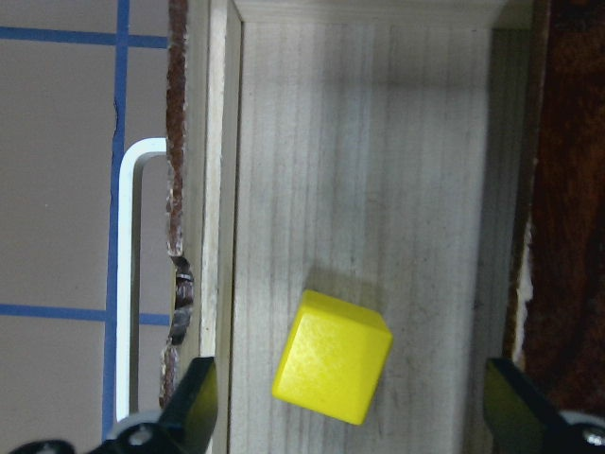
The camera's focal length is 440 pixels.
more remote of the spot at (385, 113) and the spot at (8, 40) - the spot at (8, 40)
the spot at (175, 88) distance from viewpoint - 7.3 inches
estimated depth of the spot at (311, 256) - 10.2 inches
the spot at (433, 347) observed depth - 10.2 inches
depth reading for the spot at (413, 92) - 10.0 inches
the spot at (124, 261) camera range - 8.8 inches
